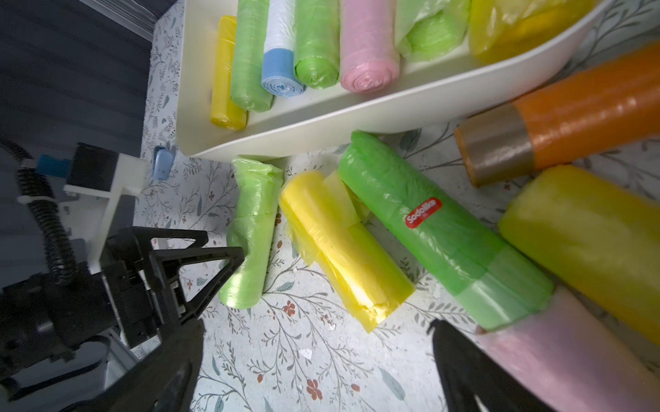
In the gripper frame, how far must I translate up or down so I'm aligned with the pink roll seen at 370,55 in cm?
10.3 centimetres up
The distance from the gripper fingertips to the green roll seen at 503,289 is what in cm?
10.2 centimetres
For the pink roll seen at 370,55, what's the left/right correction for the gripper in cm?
3.7 centimetres right
